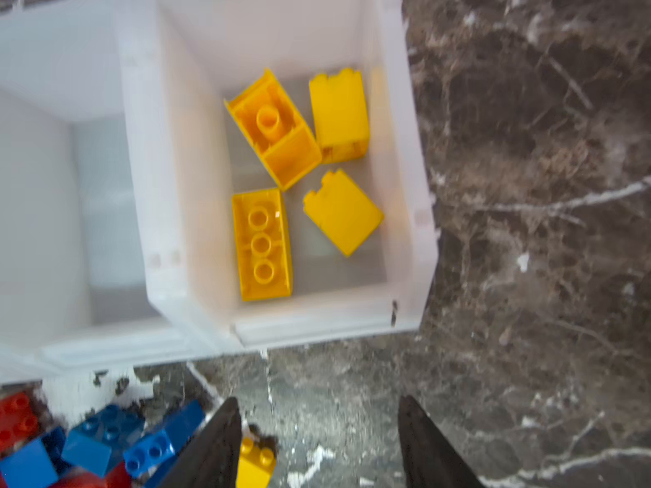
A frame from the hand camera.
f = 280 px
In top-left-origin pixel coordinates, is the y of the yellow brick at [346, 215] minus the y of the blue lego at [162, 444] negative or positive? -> negative
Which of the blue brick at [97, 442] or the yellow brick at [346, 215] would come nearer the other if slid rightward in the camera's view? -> the blue brick
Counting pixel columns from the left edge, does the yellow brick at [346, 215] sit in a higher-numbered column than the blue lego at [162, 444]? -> yes
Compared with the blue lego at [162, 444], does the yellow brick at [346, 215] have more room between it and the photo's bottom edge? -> yes
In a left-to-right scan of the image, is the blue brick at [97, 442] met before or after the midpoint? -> before
